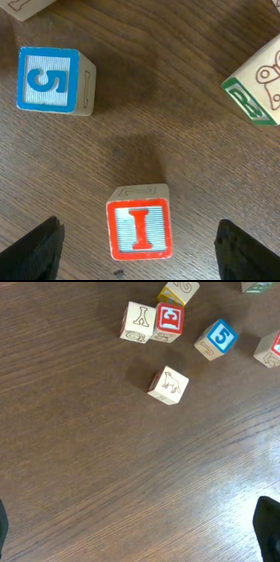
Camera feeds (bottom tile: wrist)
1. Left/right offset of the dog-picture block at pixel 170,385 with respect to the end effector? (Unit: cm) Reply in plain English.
4 cm to the right, roughly.
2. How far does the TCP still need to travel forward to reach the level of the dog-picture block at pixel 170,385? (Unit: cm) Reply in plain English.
Close to 19 cm.
